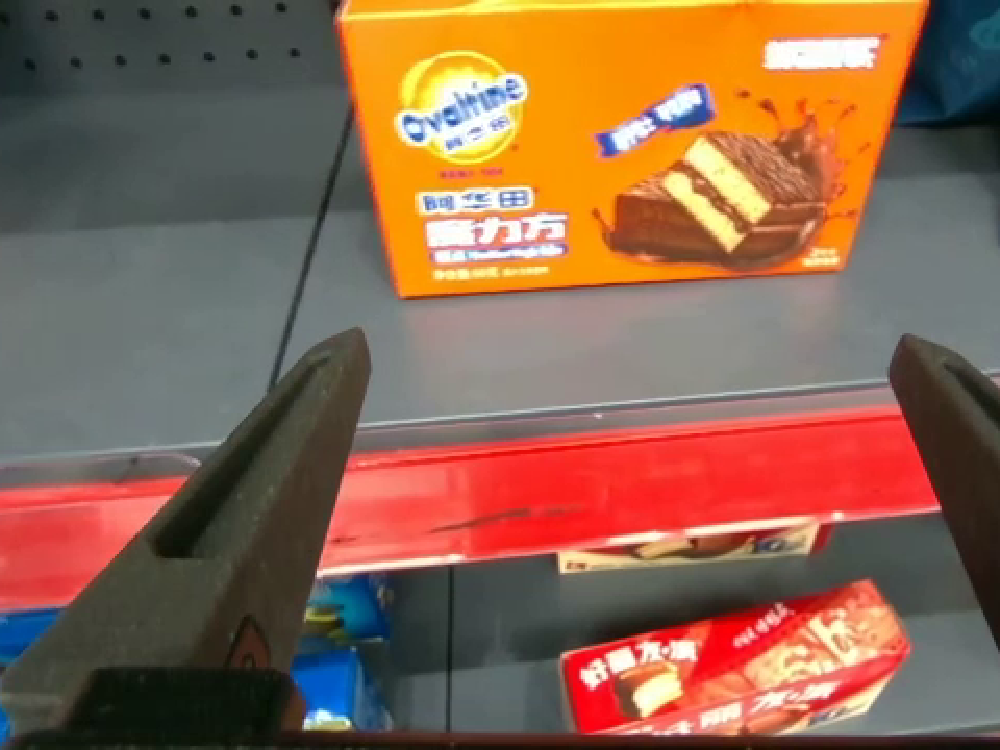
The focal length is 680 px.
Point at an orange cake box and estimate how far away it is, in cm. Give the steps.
Pixel: (619, 142)
Edge pixels: (365, 148), (880, 148)
Span in pixels = 880 - 365 = 515 px
Actual span ≈ 18.1 cm
Depth = focal length × actual span / span in pixels = 680 × 18.1 / 515 = 23.9 cm
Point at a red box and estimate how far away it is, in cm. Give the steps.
Pixel: (782, 667)
Edge pixels: (573, 718), (905, 637)
Span in pixels = √((905 - 573)² + (718 - 637)²) = 342 px
Actual span ≈ 24.7 cm
Depth = focal length × actual span / span in pixels = 680 × 24.7 / 342 = 49.1 cm
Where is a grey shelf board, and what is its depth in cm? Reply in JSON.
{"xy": [119, 207], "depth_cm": 31.5}
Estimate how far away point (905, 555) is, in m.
0.66
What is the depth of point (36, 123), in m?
0.38
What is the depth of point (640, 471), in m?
0.23
